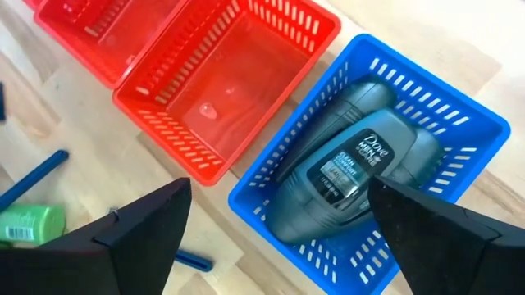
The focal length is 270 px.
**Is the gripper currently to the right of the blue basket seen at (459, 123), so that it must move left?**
nope

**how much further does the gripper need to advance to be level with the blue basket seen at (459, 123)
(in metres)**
0.082 m

